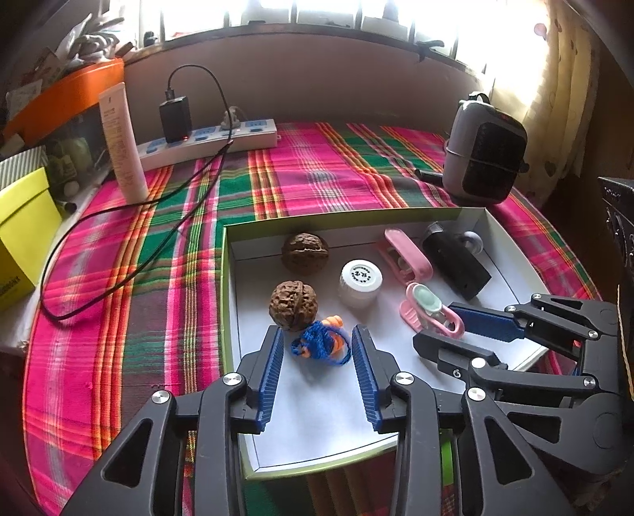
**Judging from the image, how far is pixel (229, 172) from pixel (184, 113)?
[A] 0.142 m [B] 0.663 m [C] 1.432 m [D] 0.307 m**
A

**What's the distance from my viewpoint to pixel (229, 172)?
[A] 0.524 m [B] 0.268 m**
B

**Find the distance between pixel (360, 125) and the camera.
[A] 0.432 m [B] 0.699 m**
A

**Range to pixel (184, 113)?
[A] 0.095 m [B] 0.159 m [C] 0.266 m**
C

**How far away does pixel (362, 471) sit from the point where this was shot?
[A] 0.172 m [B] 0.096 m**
B

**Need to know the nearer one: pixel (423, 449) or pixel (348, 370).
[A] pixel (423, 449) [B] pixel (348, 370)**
A

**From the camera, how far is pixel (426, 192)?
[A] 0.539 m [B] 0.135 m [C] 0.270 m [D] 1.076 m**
C

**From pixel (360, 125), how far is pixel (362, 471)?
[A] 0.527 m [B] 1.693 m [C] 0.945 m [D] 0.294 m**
A

